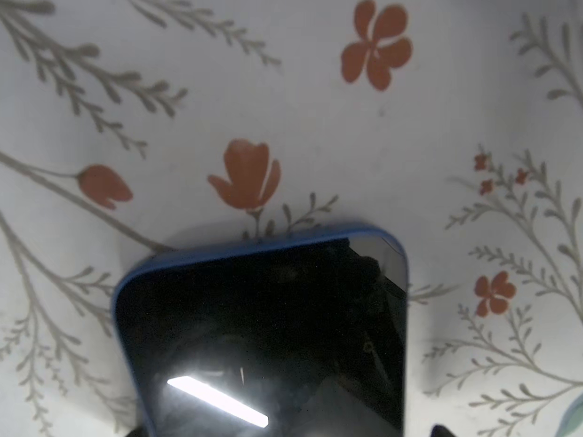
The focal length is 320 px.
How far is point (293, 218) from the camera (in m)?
0.08
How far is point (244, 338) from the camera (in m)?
0.09
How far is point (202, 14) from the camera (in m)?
0.07
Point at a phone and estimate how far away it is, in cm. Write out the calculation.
Location: (262, 333)
Opposite edges: (136, 386), (404, 386)
Span in pixels = 404 − 136 = 268 px
Actual span ≈ 7.8 cm
Distance from the camera = focal length × actual span / span in pixels = 320 × 7.8 / 268 = 9.3 cm
